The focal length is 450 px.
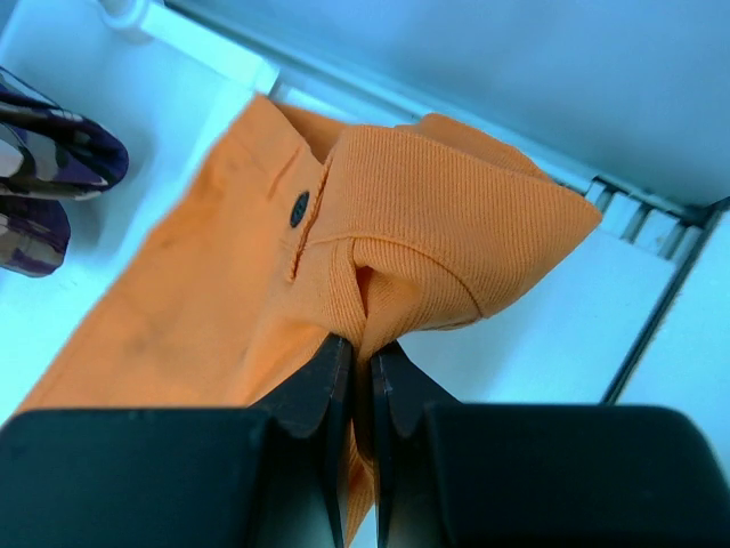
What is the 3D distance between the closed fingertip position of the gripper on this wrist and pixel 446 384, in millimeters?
229

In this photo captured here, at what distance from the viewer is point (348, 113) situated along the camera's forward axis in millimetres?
395

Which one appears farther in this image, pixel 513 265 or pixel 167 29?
pixel 167 29

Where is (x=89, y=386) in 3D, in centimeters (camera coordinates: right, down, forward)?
(-24.5, 10.3, 40.2)

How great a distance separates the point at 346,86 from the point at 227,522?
41.5 cm

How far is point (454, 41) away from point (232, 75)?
199 millimetres

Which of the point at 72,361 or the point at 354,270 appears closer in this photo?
the point at 354,270

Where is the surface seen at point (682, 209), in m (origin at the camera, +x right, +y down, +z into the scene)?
(0.250, -0.049, 0.345)

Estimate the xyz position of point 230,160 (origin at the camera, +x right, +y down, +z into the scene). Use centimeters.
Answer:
(-10.7, -9.2, 37.0)

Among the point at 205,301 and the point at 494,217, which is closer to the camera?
the point at 494,217

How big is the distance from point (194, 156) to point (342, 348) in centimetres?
36.4

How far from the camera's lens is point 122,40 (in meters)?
0.452

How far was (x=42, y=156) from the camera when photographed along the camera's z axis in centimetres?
31.5

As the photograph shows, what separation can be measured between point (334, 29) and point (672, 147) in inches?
10.95

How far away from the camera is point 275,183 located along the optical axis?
0.348 meters

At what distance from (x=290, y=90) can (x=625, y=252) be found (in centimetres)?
31.0

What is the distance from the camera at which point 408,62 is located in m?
0.380

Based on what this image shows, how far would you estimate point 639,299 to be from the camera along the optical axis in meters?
0.331

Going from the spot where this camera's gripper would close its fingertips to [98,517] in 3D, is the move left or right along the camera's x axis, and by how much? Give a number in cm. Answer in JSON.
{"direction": "left", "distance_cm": 1.7}

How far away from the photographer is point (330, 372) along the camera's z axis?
0.327 feet

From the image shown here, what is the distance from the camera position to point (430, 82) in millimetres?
390

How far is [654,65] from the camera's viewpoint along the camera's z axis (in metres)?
0.239

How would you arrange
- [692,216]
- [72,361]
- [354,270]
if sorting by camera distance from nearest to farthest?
[354,270], [692,216], [72,361]

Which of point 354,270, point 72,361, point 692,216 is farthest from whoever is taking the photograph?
point 72,361

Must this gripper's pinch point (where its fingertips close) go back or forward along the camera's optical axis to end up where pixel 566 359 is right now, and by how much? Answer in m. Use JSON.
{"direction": "forward", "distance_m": 0.189}

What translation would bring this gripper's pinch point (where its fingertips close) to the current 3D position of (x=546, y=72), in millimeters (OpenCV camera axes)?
(122, -152, 143)

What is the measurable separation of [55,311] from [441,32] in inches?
17.26
